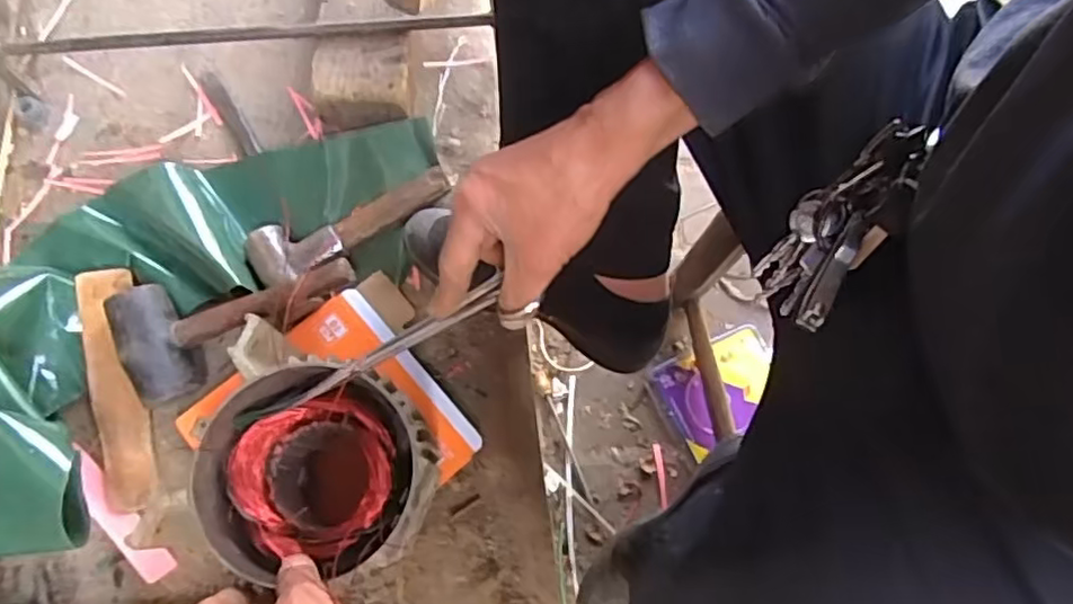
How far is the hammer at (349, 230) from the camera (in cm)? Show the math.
Opposite edges: (246, 257), (450, 187)
Real span across the view: about 20.6 cm
Span in the image = sqrt((450 - 246)^2 + (257 - 187)^2) = 216 px
Focal length: about 700 px
Distance = focal length * real span / span in the image = 700 * 20.6 / 216 = 66.8 cm
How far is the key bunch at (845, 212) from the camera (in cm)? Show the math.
Opposite edges: (924, 125), (775, 311)
Real span across the view: about 13.7 cm
Span in the image = sqrt((924 - 775)^2 + (311 - 125)^2) = 238 px
Distance = focal length * real span / span in the image = 700 * 13.7 / 238 = 40.3 cm
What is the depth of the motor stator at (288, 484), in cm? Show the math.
Opposite edges: (192, 474), (439, 474)
Real span across the view: about 20.2 cm
Span in the image = 439 - 192 = 247 px
Distance = focal length * real span / span in the image = 700 * 20.2 / 247 = 57.2 cm
